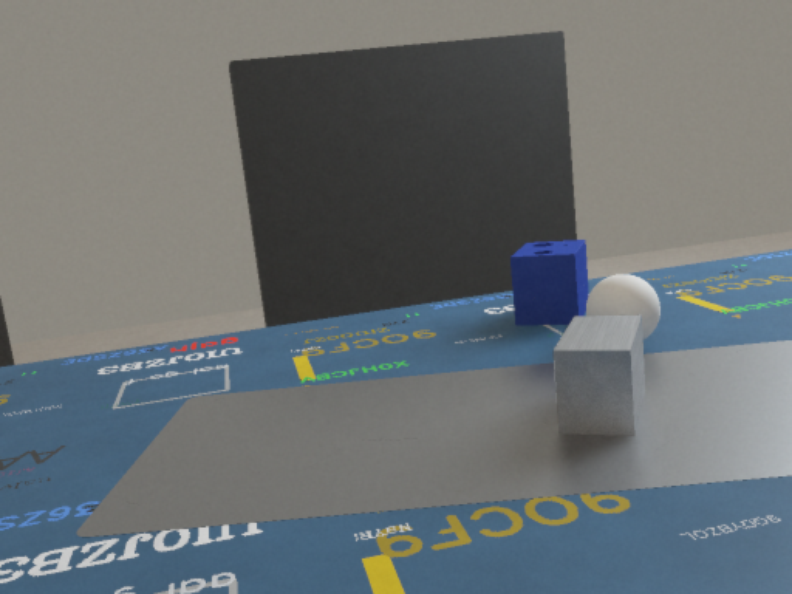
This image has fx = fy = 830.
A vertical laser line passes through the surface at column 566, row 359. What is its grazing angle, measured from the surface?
0 deg
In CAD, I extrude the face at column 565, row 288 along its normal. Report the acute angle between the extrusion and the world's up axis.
90 deg
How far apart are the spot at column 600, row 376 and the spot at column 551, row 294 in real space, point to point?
26.2cm
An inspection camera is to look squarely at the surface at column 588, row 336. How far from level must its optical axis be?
90 deg
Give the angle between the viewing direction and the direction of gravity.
79 deg
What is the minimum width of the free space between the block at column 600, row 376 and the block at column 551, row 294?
17.5cm
